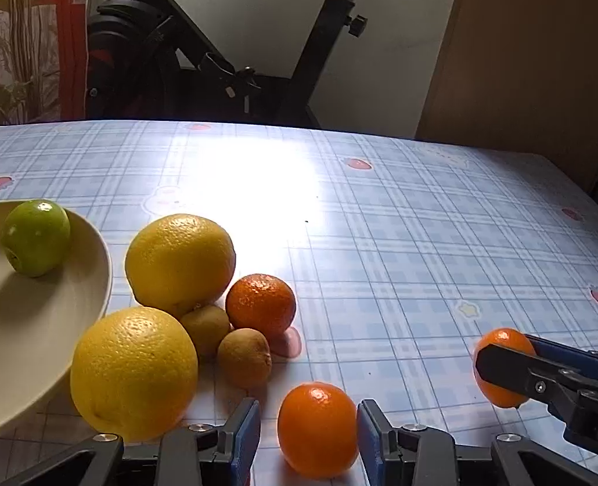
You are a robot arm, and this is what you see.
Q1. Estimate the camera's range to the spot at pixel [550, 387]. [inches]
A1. 6.0 in.

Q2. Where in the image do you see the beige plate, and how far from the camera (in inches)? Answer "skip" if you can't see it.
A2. [25, 342], 7.8 in

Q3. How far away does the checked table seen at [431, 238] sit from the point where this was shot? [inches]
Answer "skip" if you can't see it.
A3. 13.5 in.

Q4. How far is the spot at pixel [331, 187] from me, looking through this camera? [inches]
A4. 15.1 in.

